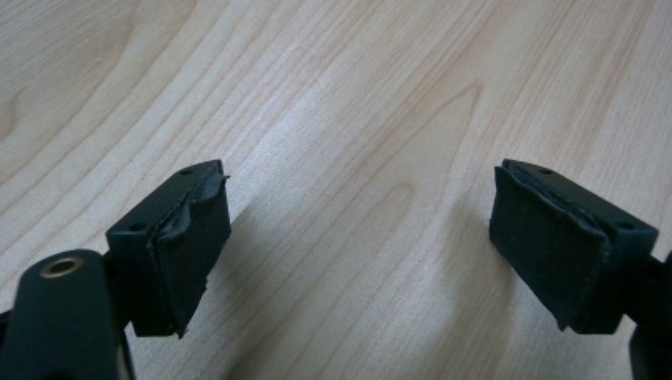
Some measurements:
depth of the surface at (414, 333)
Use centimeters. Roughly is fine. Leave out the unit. 9
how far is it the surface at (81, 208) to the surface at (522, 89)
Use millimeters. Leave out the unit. 151
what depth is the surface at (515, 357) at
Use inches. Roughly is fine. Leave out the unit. 3
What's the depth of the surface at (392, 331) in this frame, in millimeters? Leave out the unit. 89
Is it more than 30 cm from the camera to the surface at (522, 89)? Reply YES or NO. NO
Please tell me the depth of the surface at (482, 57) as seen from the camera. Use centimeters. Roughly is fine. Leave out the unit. 13
